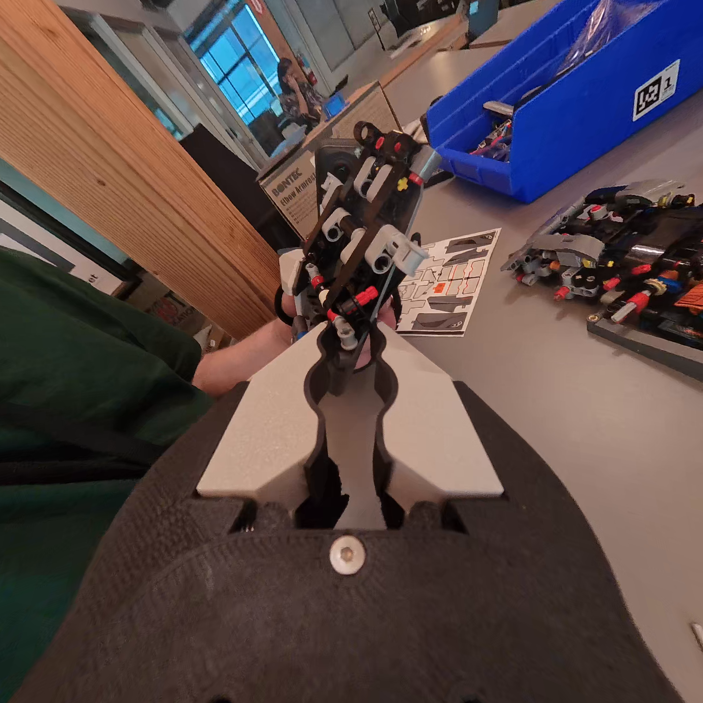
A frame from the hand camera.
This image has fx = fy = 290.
- How far away does the blue bin at x=570, y=114 sit from the point where this was shot? A rough figure will do.
- 28 cm
- How far away does the partly built dark car model at x=616, y=258 sit from the point where this was shot? A rough figure will do.
- 20 cm
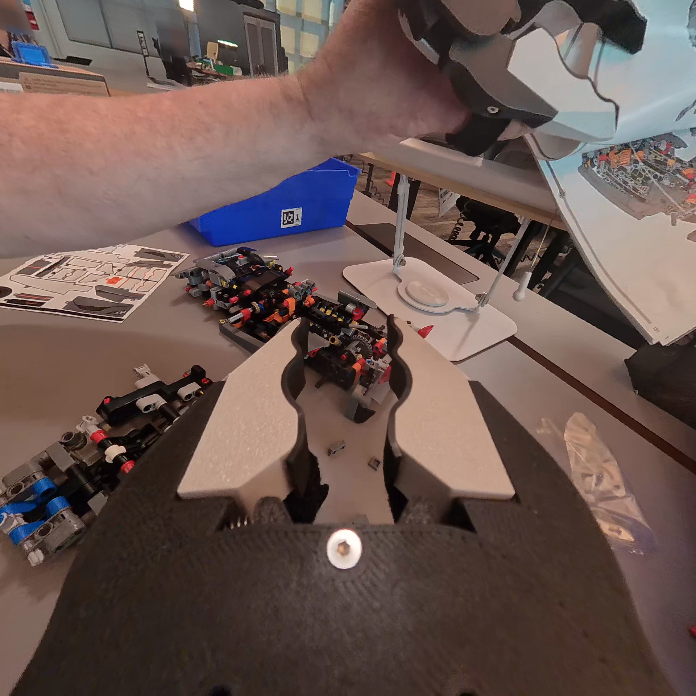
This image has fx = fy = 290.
- How far away does the grey table at x=113, y=361 sit from the point where this was shot? A rough figure will do.
- 26 cm
- How far away does the spot at pixel x=508, y=475 sit from the point where this was shot? A rough figure will do.
- 7 cm
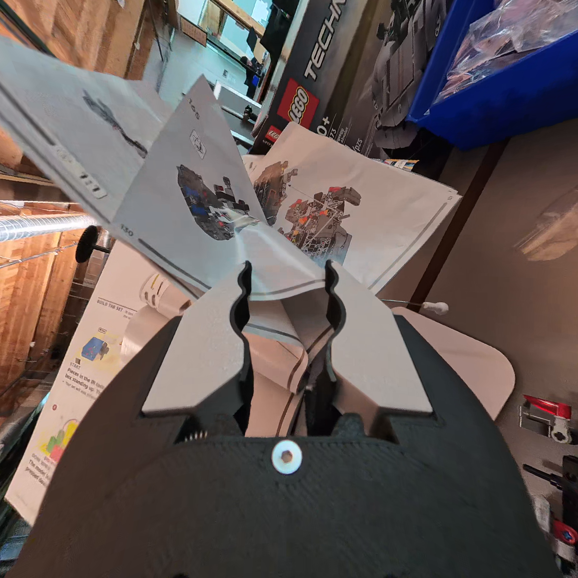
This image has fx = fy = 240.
- How far away does the instruction booklet at x=344, y=219 sit from the point where this was shot? A rough figure will do.
- 22 cm
- How far away does the spot at pixel x=9, y=23 sit from the point where this was shot? A rough figure will do.
- 232 cm
